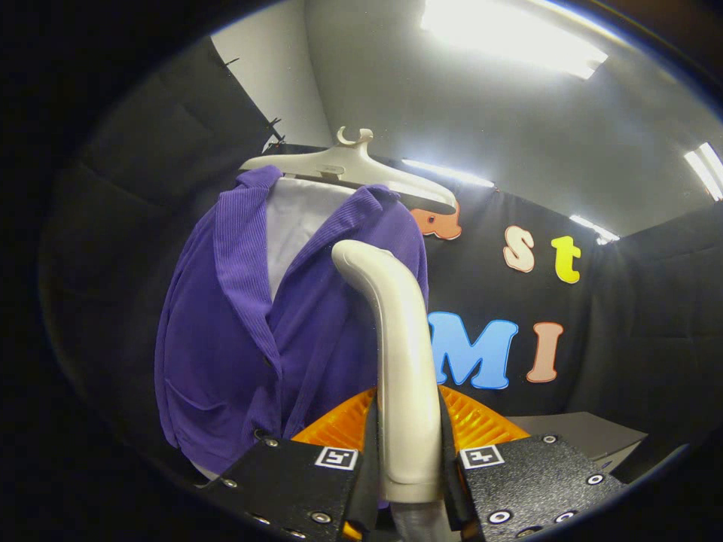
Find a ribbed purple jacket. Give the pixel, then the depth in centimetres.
[250, 331], 23.4 cm
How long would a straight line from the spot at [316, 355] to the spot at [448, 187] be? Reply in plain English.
My estimate is 102.8 cm.
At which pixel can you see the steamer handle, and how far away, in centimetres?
[401, 361], 10.9 cm
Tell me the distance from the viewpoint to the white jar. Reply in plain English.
This image doesn't seem to have a white jar in it.
